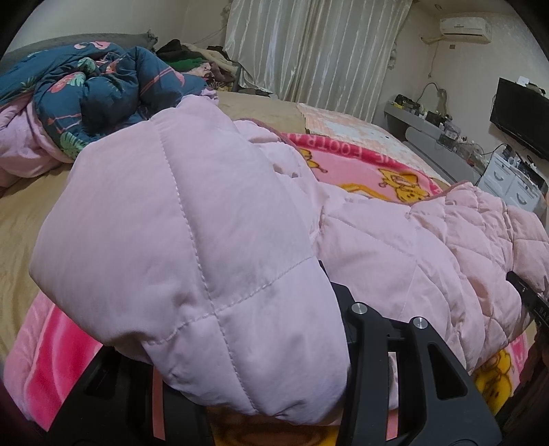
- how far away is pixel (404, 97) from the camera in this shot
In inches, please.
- 83.0 in.
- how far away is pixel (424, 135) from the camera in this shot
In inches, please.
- 63.4 in.
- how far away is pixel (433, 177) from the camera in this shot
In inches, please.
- 29.9 in.
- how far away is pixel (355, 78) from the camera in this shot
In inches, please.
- 82.6 in.
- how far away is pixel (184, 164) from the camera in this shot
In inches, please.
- 2.4 in.
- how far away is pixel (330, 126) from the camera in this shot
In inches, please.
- 39.5 in.
